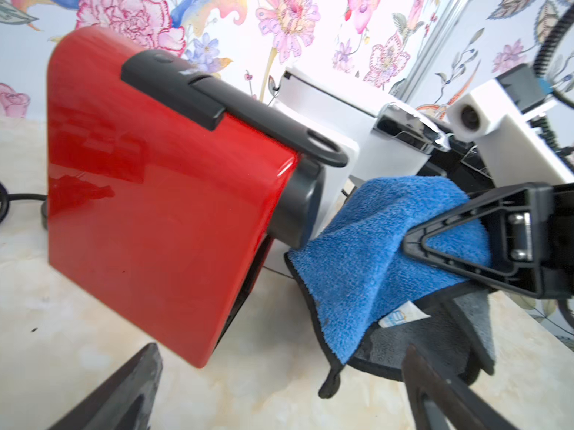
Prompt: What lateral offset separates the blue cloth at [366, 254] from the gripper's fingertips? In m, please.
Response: right: 0.054 m

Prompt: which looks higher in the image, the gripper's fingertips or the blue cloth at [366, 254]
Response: the blue cloth at [366, 254]

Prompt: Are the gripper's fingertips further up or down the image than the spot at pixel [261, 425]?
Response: up

